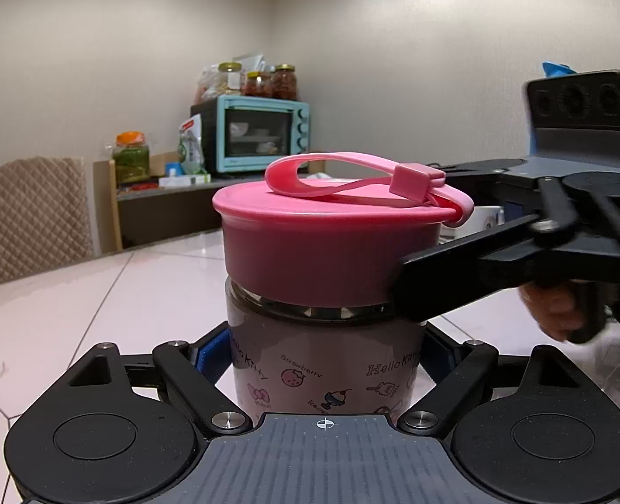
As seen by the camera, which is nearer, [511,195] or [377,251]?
[377,251]

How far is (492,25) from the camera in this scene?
74.2 cm

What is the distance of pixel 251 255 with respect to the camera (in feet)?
0.288

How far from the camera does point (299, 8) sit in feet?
4.075

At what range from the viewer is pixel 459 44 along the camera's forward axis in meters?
0.844

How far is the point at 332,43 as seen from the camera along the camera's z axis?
117.7cm

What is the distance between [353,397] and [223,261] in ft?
1.329

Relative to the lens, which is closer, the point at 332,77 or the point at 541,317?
the point at 541,317

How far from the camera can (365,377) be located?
0.091 m

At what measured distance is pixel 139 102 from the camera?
107.9 cm

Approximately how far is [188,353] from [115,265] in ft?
1.412

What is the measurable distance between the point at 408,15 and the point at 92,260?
4.046 feet

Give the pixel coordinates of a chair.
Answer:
[30, 216]

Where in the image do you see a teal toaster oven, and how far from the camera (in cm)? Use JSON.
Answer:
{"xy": [257, 137], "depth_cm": 123.5}

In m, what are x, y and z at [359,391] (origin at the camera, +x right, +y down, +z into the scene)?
(0.015, 0.043, 0.093)

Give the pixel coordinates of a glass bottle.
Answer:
[323, 364]

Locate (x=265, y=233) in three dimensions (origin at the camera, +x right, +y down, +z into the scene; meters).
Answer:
(-0.011, -0.005, 0.082)

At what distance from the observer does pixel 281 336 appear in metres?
0.089

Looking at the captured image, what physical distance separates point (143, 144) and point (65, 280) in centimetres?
81.9

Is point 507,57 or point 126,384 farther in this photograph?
point 507,57

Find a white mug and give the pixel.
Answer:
(485, 220)
